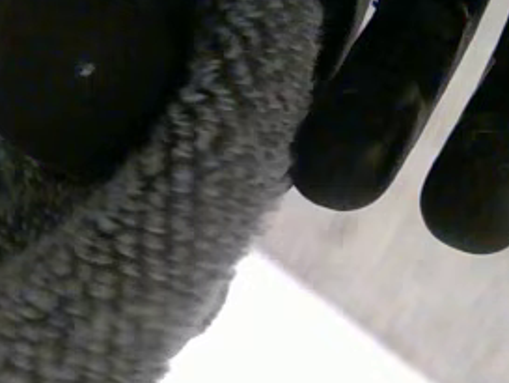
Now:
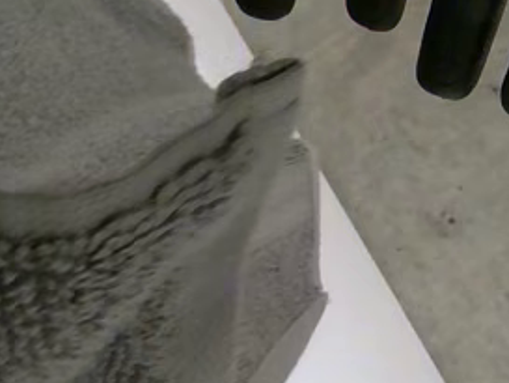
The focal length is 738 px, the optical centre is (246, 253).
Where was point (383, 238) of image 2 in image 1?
[293, 262]
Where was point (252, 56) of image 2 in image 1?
hidden
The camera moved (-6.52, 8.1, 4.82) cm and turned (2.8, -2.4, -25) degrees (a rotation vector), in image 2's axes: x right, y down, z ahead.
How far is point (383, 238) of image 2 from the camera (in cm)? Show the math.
In image 1: (293, 262)
Lens distortion: small
With the camera's turn undone = (293, 262) rotated by (-2.8, 2.4, 25) degrees = (307, 323)
Parallax in y = 323 − 238 = 85 px
Pixels from centre = 323 − 253 = 70 px
Depth = (focal length × move down − pixels from centre × move ahead) ÷ parallax = (738 × 8.1 − 70 × 4.82) ÷ 85 = (5977.8 − 337.4) ÷ 85 = 5640.4 ÷ 85 = 66.4 cm
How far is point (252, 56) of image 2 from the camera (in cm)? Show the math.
In image 1: hidden, so can't triangulate
Estimated depth ≈ 73.3 cm
